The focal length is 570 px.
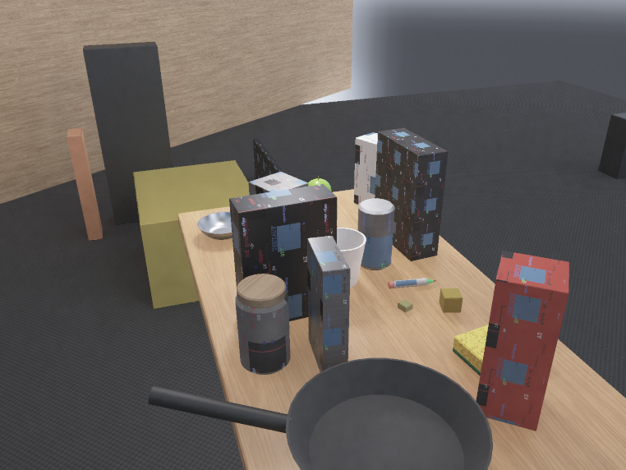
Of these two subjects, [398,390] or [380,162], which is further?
[380,162]

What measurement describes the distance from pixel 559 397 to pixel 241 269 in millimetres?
482

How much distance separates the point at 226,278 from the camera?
1.048 m

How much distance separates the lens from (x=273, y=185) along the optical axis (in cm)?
93.1

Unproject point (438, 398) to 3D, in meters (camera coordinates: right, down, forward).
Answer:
(0.164, 0.214, 0.745)

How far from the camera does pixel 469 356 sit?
82.3 centimetres

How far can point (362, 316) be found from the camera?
3.085 feet

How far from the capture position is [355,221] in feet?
4.120

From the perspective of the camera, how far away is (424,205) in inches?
41.37

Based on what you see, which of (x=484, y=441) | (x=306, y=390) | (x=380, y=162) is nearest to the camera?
(x=484, y=441)

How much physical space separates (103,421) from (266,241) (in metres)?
1.468

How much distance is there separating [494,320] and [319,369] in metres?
0.271

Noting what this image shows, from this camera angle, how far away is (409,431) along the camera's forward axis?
0.716m

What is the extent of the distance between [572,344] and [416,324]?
171.3cm

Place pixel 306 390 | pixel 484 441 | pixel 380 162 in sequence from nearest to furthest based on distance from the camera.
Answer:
pixel 484 441, pixel 306 390, pixel 380 162

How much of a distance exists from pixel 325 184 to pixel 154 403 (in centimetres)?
74.2

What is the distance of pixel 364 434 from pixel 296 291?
0.267m

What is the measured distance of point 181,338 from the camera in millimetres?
2405

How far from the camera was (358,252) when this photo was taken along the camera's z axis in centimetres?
98.0

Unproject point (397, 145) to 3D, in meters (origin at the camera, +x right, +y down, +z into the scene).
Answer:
(0.157, -0.168, 1.065)

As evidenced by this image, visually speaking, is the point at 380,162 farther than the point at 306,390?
Yes

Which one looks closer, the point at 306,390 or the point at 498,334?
the point at 498,334

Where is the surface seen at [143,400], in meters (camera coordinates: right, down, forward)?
(-0.620, 0.605, 2.081)
